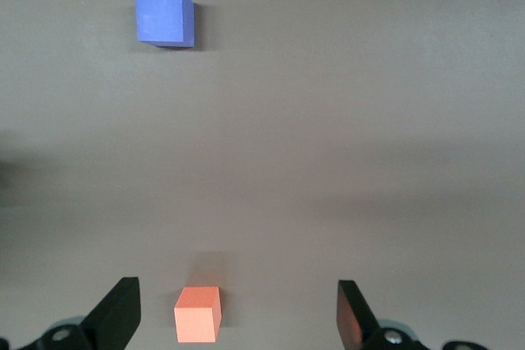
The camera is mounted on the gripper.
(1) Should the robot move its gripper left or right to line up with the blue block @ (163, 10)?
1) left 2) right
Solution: 1
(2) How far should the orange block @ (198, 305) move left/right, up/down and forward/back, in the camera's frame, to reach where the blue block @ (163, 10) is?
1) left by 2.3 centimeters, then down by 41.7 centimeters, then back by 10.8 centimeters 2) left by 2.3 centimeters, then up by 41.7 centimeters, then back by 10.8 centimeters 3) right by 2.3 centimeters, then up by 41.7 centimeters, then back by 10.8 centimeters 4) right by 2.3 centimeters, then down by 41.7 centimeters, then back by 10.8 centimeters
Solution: 2
